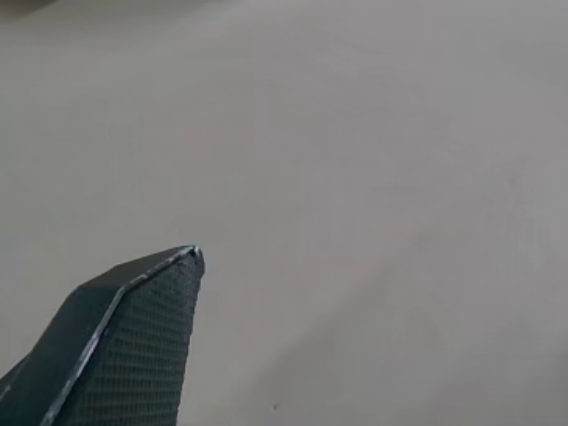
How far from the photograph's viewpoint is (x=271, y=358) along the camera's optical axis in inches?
6.27

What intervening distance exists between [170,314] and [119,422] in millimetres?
20

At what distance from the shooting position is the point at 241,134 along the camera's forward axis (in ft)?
0.74

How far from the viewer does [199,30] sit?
0.28 metres

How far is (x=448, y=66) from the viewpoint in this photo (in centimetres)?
23.9

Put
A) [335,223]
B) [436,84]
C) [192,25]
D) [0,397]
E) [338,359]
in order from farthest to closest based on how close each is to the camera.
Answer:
[192,25]
[436,84]
[335,223]
[338,359]
[0,397]

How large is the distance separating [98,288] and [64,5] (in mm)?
276

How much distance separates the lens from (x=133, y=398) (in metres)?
0.08

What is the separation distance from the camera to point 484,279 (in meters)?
0.17

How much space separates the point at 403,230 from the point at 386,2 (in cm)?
14.0

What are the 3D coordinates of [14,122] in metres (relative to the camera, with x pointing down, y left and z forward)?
(-0.036, 0.105, 0.254)

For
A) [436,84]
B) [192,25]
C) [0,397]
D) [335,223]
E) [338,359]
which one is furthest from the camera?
[192,25]

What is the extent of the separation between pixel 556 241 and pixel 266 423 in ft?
0.32

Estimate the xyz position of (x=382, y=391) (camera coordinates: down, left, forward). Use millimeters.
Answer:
(43, -24, 147)

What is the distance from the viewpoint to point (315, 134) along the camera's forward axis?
221 millimetres

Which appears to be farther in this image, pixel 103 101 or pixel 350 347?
pixel 103 101

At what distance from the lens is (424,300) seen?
0.17m

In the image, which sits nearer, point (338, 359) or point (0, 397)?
point (0, 397)

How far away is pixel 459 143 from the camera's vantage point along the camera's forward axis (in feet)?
0.68

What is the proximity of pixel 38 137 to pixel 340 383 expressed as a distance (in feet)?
0.52

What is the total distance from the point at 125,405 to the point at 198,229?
125 millimetres

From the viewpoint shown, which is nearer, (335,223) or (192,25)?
(335,223)

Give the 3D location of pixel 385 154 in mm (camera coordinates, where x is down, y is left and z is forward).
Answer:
(-20, -35, 208)
